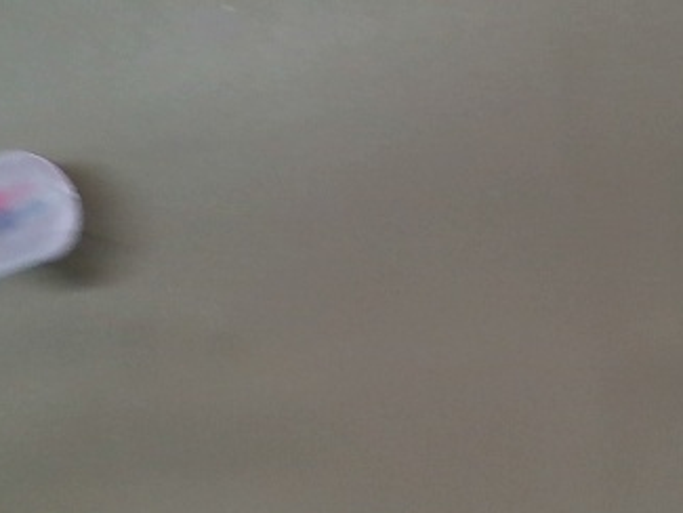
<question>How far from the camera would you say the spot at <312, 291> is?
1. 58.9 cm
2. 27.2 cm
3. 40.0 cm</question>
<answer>1</answer>
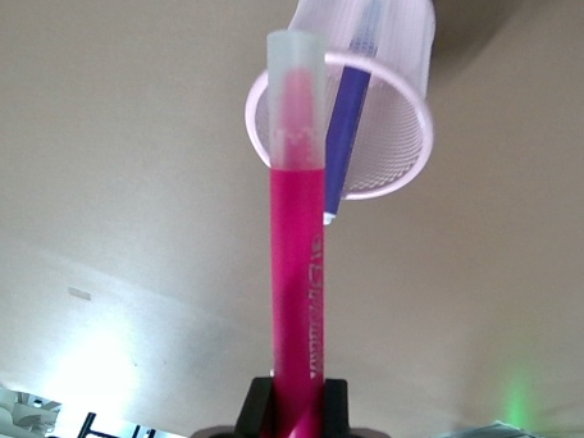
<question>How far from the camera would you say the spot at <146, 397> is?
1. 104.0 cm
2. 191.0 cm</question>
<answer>1</answer>
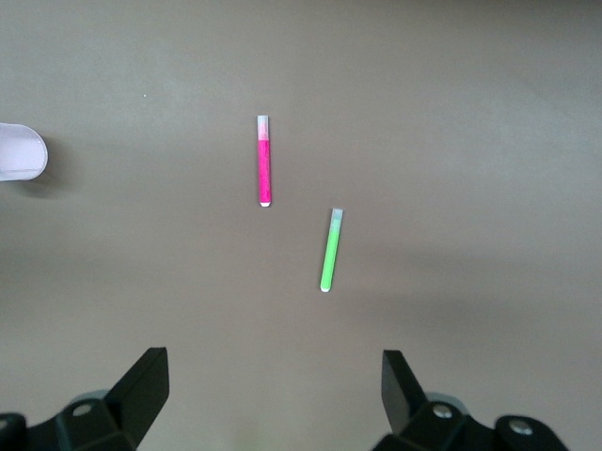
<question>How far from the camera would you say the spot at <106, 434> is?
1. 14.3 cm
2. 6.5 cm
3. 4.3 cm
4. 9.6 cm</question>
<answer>4</answer>
